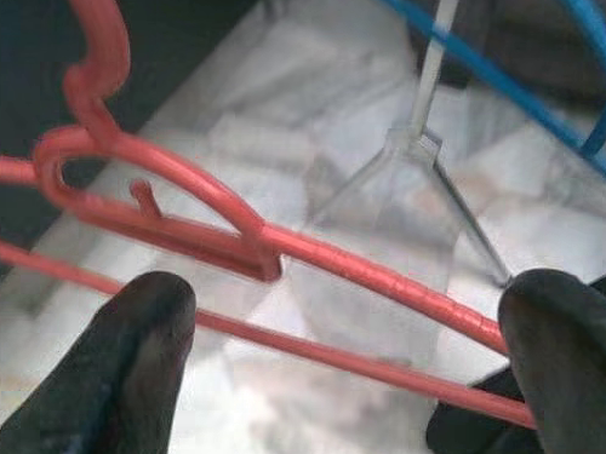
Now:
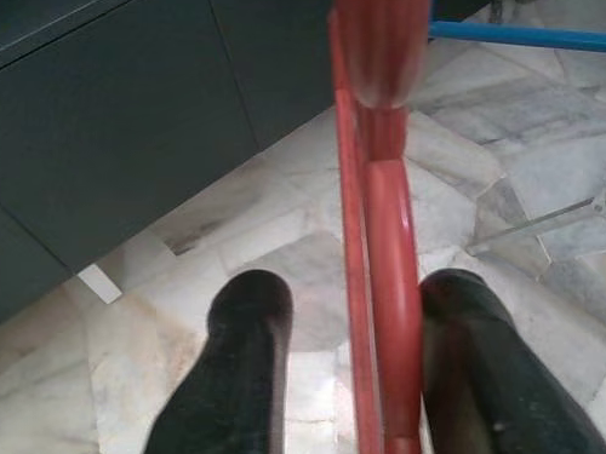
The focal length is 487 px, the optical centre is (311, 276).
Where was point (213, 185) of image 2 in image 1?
[50, 237]
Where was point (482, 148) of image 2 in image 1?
[293, 131]
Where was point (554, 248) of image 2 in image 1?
[378, 198]
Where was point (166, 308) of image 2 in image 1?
[40, 372]
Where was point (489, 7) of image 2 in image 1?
[262, 4]
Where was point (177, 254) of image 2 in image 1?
[34, 316]
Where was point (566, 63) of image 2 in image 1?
[339, 40]
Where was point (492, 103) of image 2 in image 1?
[290, 89]
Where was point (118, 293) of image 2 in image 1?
out of view
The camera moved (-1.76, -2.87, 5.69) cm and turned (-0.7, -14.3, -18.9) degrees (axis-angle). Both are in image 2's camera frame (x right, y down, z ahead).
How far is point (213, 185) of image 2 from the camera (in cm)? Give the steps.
In image 1: (50, 237)
Lens distortion: small
With the camera's turn undone = (50, 237) rotated by (0.7, 14.3, 18.9) degrees = (213, 178)
Parallax in y = 178 - 185 = -7 px, too small to triangulate
Depth by eye ~ 109.2 cm
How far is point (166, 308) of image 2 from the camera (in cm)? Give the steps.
In image 1: (40, 372)
Lens distortion: small
With the camera's turn undone = (40, 372) rotated by (0.7, 14.3, 18.9) degrees = (168, 292)
Parallax in y = 292 - 308 = -16 px
Pixels from centre = 292 - 276 = 16 px
Depth = (focal length * move down - pixels from centre * move ahead) / parallax = (487 * (-2.87) - 16 * 5.69) / (-16) = (-1397.69 - 91.04) / (-16) = -1488.73 / (-16) = 93.0 cm
